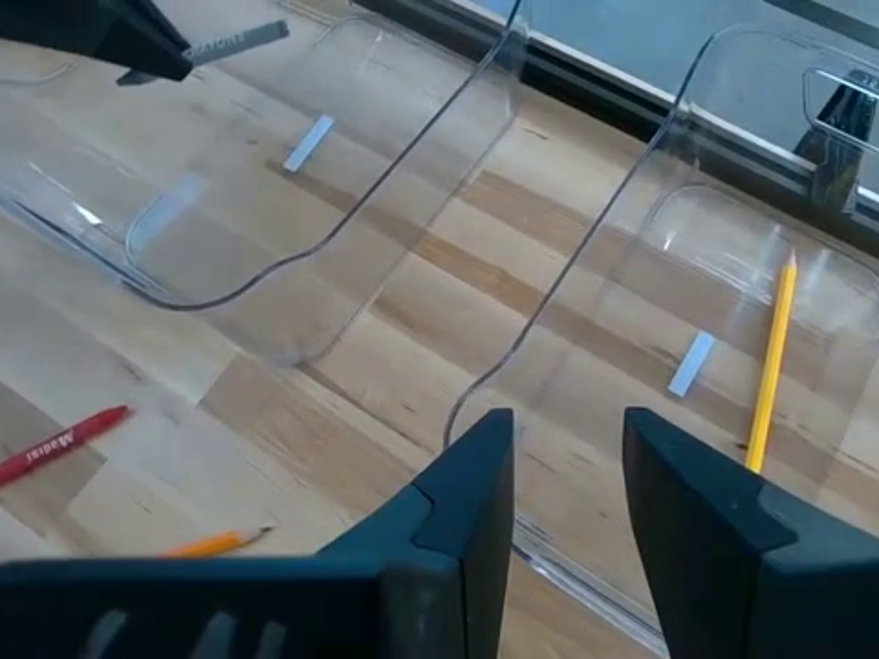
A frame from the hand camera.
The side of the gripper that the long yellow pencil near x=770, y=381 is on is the right.
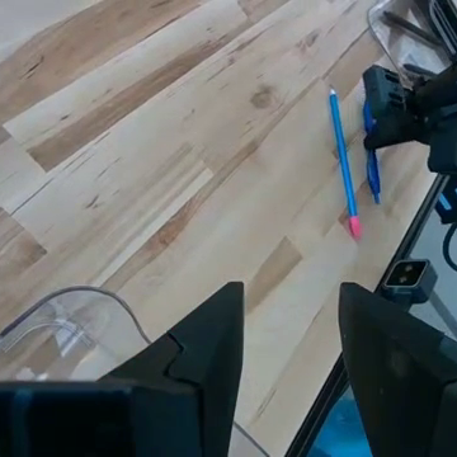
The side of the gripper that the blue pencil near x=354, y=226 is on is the right.
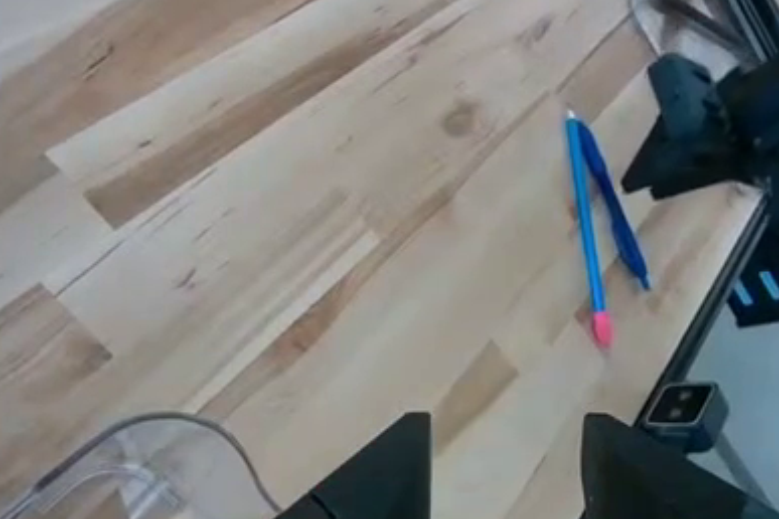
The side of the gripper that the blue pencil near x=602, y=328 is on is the right.
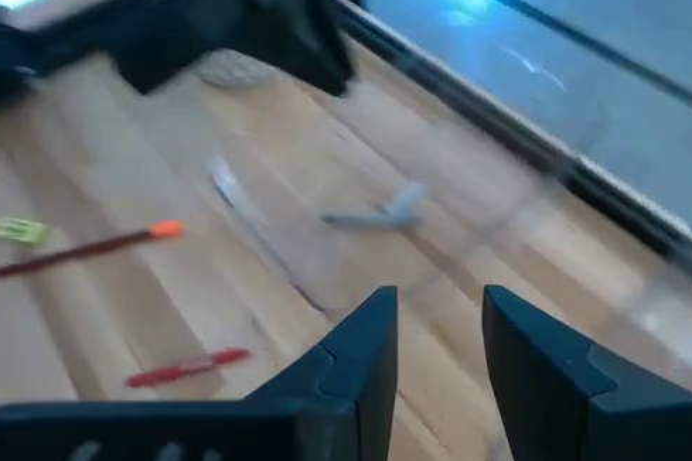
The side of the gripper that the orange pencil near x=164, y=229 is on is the left.
